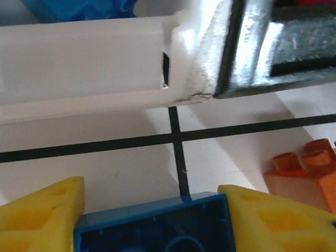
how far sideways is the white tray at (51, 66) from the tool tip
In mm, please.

25 mm left

